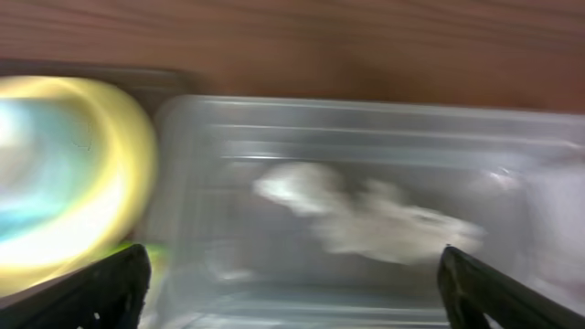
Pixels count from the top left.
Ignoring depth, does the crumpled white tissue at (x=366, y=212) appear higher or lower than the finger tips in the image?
Higher.

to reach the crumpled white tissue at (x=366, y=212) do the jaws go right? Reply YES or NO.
YES

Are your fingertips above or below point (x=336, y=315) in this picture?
Above.

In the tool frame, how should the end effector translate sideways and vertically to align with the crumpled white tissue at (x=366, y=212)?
7.0 cm right and 8.5 cm down.

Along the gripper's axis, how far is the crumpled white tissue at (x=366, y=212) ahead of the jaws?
16.1 cm forward.

